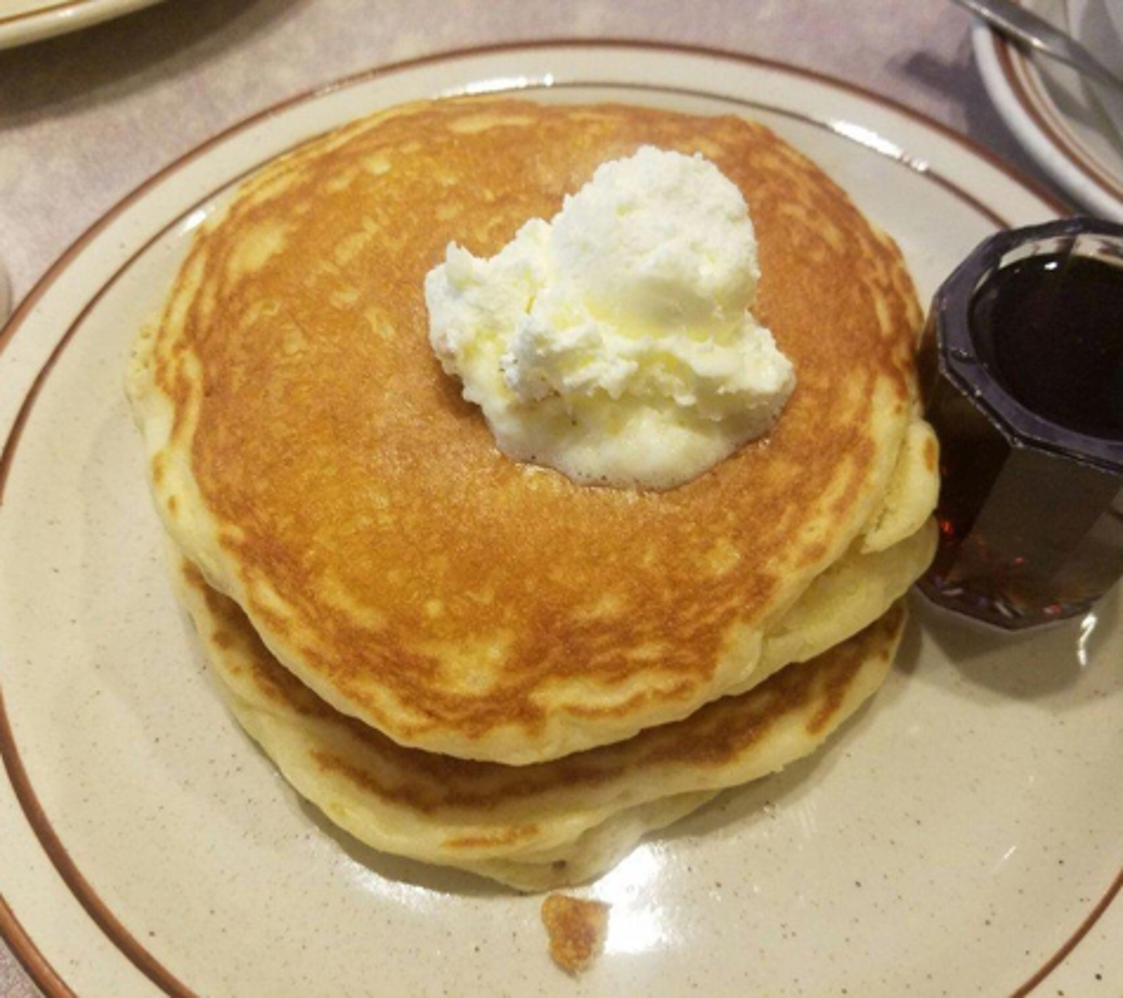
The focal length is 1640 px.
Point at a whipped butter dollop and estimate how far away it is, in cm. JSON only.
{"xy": [615, 327], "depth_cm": 28.6}
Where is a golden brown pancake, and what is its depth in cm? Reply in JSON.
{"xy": [429, 483], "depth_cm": 29.5}
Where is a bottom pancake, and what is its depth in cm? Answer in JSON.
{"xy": [540, 795], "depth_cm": 29.6}
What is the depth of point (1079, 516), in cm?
29.8
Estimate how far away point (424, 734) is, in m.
0.278
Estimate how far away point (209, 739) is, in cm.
31.7
